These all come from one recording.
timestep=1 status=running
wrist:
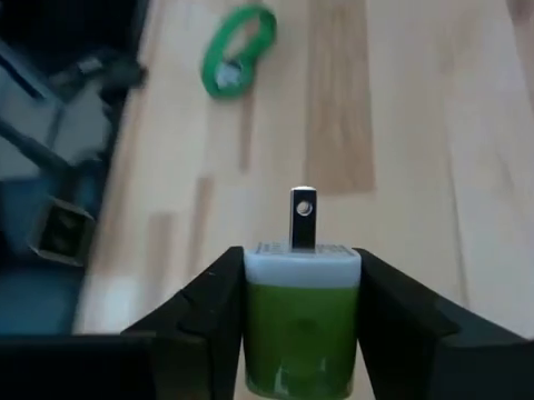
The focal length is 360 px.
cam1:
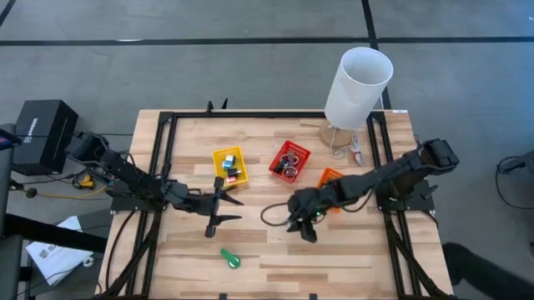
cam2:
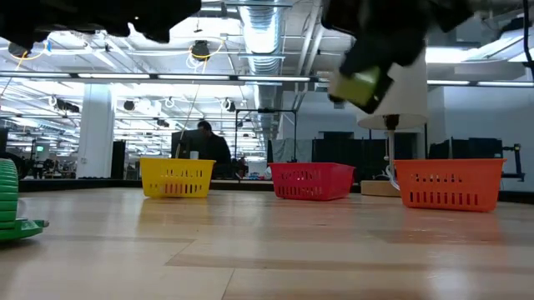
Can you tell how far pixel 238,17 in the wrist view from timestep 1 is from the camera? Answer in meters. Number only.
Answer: 0.28
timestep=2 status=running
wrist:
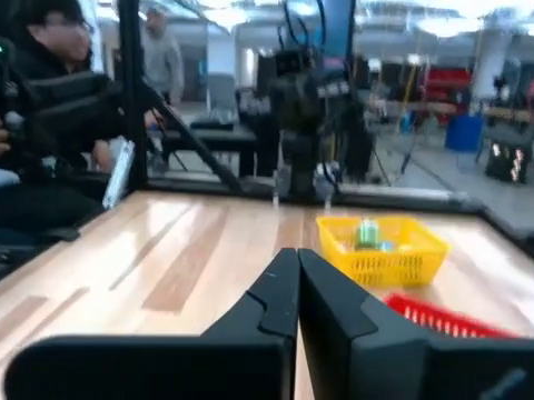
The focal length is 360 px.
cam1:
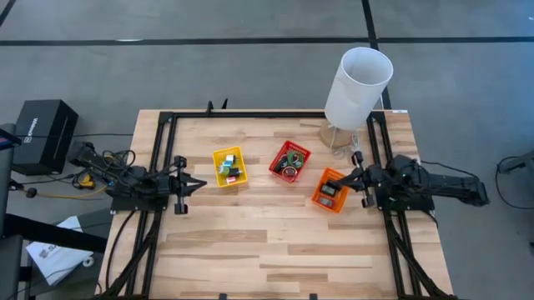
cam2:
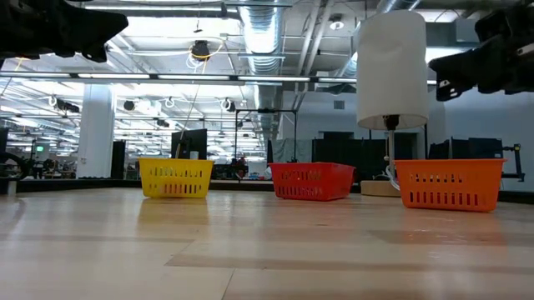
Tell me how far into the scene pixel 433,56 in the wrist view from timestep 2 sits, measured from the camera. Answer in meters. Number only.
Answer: 4.08
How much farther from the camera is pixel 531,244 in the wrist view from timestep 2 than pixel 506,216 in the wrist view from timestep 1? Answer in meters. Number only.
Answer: 0.40
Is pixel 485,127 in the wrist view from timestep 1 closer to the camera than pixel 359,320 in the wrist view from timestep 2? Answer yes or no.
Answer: No.
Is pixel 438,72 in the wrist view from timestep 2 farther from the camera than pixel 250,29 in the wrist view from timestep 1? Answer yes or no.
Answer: Yes.
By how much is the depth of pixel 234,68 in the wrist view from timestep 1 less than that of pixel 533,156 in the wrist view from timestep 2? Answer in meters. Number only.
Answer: 3.90
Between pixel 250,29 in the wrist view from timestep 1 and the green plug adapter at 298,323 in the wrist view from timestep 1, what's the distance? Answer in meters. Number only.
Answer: 0.30
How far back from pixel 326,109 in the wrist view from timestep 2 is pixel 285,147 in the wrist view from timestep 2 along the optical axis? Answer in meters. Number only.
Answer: 0.12
